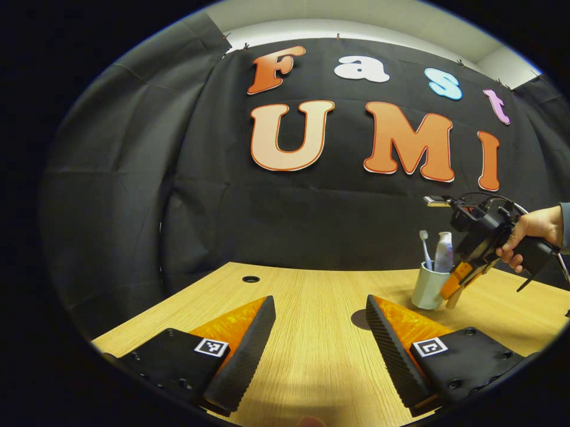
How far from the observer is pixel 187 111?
55.3 cm

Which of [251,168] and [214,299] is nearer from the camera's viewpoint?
[214,299]

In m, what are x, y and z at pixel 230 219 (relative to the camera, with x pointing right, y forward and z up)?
(-0.202, 0.684, -0.025)

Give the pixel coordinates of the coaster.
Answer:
[361, 319]

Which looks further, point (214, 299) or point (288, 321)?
point (214, 299)

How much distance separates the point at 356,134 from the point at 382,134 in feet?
0.31

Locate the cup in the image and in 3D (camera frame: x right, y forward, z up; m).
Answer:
(428, 288), at (0.275, 0.267, -0.171)

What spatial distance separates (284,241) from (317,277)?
0.18 meters

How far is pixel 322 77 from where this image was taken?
0.58 metres

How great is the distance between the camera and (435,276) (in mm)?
257

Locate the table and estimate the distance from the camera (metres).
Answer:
[309, 355], 0.198 metres

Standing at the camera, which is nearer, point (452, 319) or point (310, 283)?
point (452, 319)

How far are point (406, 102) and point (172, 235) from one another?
1.05 metres

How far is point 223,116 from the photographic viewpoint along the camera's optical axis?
0.65 metres

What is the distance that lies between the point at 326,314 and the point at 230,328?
301 millimetres

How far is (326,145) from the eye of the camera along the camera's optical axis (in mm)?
595

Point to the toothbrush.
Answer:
(424,248)

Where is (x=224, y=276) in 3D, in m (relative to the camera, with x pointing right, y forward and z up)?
(-0.189, 0.528, -0.209)

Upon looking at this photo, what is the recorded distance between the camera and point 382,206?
57.4 cm

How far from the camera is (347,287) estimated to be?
452mm

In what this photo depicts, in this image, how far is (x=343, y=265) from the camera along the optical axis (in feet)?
2.04
